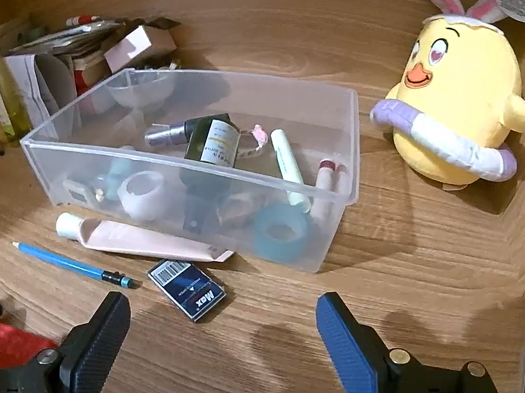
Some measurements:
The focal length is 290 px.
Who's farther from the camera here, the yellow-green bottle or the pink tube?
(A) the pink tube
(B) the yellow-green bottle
B
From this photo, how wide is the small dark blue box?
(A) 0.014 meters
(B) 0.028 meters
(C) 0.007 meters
B
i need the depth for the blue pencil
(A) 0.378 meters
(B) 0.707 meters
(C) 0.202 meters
C
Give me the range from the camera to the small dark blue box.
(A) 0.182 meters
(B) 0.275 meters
A
